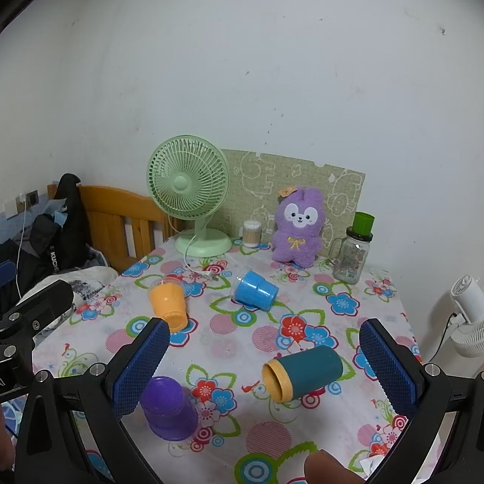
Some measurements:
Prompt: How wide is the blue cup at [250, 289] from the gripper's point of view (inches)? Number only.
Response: 3.3

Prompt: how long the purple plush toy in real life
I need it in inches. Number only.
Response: 8.5

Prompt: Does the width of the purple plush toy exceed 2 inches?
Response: Yes.

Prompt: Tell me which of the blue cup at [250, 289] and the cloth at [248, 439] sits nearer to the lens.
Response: cloth

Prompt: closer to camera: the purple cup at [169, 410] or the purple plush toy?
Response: purple cup

